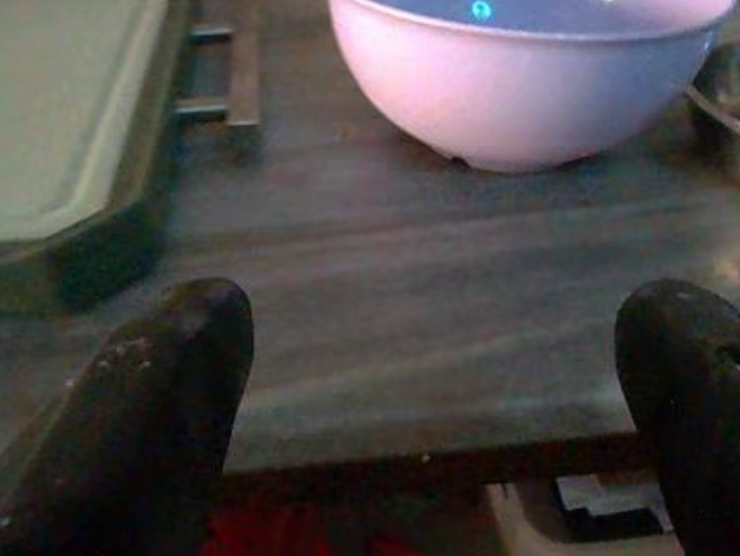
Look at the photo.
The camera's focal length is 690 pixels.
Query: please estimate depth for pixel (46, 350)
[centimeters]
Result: ~17 centimeters.
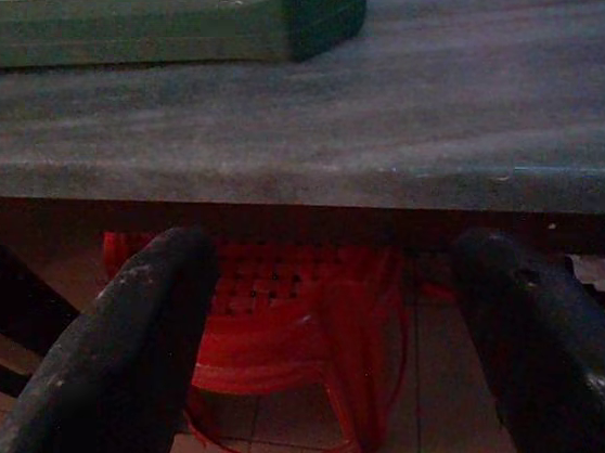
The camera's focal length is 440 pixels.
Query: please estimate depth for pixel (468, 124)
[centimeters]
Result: ~12 centimeters.
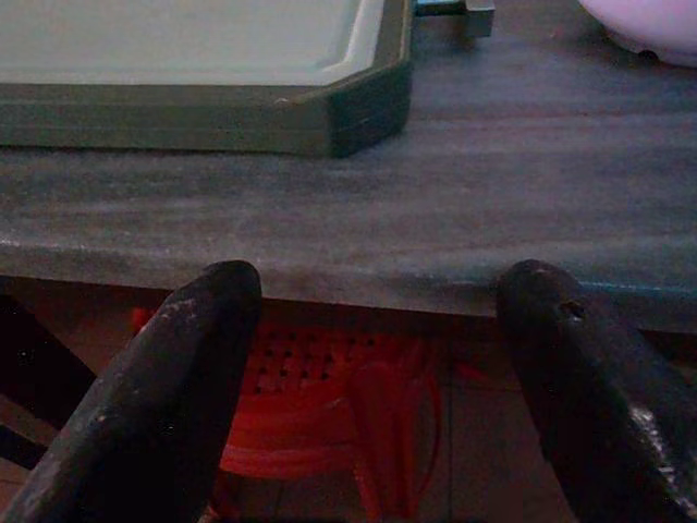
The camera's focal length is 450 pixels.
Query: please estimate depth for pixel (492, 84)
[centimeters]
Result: ~16 centimeters.
